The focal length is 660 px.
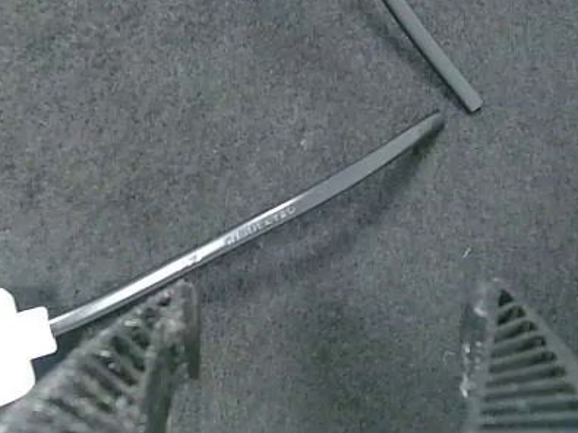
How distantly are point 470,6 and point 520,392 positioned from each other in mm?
138

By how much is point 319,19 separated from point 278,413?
0.369 ft

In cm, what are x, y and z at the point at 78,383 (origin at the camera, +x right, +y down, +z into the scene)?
(-3.3, 2.6, 10.2)

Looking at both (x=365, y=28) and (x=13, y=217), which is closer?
(x=13, y=217)

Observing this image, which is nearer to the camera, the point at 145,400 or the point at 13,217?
the point at 145,400

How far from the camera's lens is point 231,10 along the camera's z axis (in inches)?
7.57

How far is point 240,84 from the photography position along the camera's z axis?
0.189 m

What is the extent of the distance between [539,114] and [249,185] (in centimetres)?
9.0

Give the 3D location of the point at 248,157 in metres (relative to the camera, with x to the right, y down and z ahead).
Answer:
(-0.011, -0.017, 0.185)

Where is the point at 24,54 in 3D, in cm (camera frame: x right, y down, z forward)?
(-7.3, -4.5, 18.0)

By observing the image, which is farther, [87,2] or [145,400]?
[87,2]

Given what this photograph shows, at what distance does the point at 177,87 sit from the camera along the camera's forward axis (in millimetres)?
186

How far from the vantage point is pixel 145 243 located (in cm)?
17.6

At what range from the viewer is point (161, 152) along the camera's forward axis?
0.595 ft

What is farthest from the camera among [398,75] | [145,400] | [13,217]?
[398,75]

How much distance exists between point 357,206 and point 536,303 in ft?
0.188

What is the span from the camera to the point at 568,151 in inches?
7.97

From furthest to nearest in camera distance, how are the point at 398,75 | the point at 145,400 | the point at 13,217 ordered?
the point at 398,75
the point at 13,217
the point at 145,400

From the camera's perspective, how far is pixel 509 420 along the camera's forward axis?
99 millimetres

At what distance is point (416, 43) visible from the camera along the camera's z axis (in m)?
0.199

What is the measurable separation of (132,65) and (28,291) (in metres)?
0.068

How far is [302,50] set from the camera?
19.4 centimetres

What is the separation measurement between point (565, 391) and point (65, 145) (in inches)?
5.29
